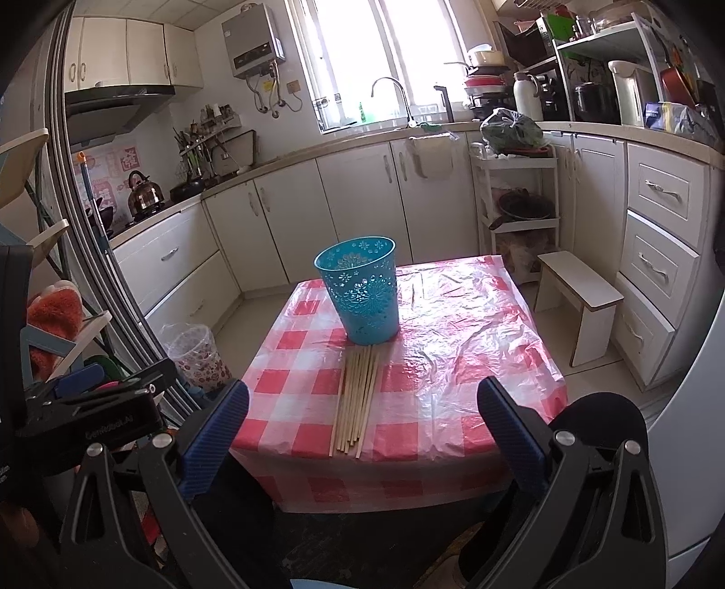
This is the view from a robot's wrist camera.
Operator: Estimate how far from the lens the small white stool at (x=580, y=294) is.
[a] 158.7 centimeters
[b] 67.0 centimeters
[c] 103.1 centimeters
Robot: b
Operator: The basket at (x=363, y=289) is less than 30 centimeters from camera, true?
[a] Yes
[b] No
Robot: b
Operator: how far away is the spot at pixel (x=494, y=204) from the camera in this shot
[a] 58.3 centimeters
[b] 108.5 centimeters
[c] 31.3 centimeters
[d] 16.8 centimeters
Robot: b
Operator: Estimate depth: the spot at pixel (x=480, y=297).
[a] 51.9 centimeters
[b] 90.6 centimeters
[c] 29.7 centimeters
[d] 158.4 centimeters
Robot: a
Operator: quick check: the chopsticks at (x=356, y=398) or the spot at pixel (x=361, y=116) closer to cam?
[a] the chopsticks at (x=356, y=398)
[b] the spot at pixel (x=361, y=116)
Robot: a
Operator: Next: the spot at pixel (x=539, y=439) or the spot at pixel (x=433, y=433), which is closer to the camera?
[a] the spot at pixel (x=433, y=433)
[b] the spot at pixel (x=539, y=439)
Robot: b
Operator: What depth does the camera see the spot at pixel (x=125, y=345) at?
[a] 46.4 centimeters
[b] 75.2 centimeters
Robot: a
